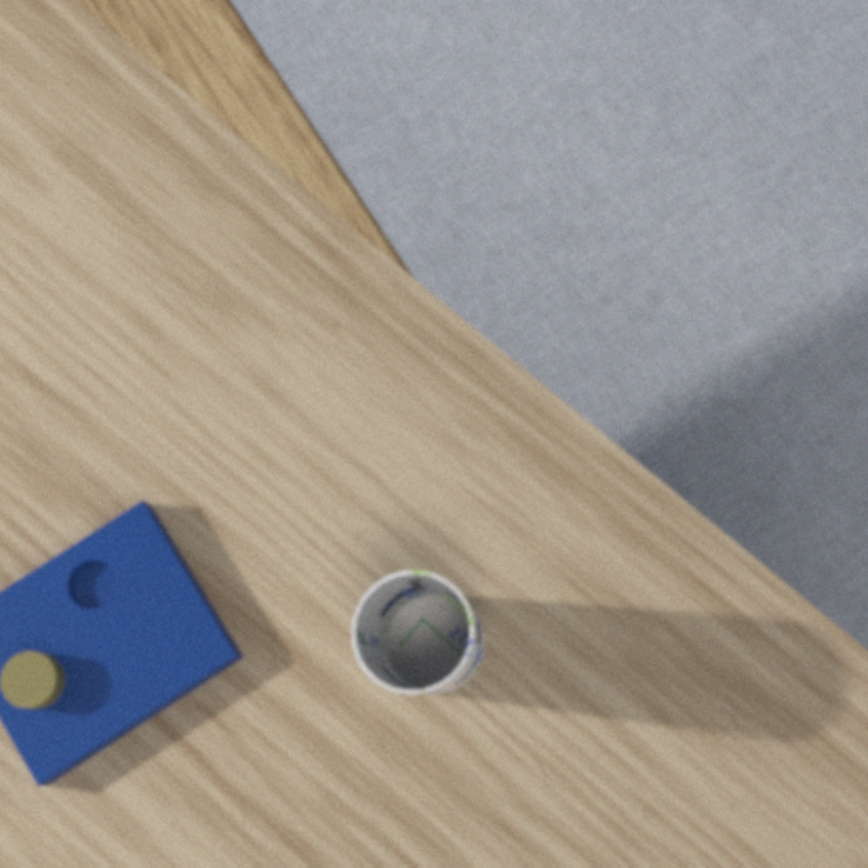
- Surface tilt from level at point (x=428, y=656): 0 deg
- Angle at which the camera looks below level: 78 deg
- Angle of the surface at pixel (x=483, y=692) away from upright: 90 deg
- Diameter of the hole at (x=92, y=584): 0.018 m
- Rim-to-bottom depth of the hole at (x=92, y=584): 0.005 m
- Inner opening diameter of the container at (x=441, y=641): 0.039 m
